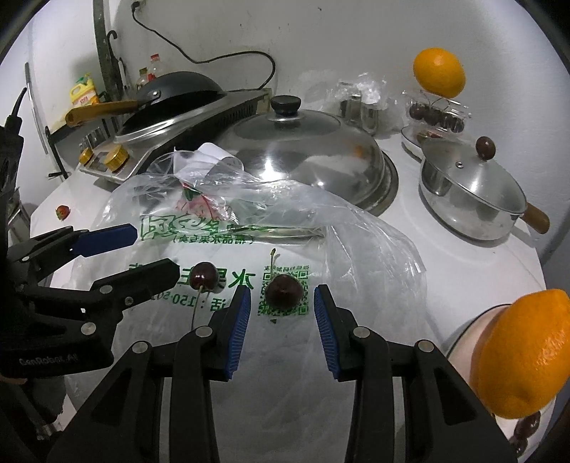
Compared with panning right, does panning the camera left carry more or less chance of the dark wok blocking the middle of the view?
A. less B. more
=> B
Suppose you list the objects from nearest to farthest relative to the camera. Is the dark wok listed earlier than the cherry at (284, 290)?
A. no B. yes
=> A
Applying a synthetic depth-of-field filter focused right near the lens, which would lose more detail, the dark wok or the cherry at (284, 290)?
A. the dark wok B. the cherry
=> A
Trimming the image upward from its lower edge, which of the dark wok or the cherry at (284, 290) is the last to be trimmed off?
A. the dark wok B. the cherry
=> A
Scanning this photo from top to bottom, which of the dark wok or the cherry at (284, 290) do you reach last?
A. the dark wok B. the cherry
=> B
